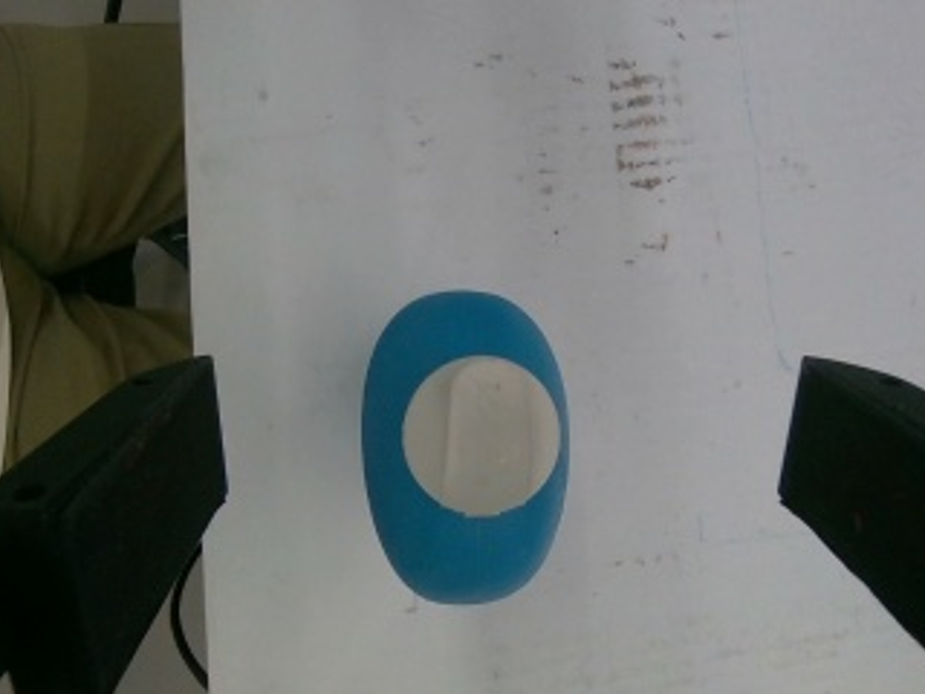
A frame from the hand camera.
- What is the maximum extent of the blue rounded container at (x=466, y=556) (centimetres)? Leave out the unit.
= 8.0
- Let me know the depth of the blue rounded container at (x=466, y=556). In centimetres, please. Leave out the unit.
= 15.1
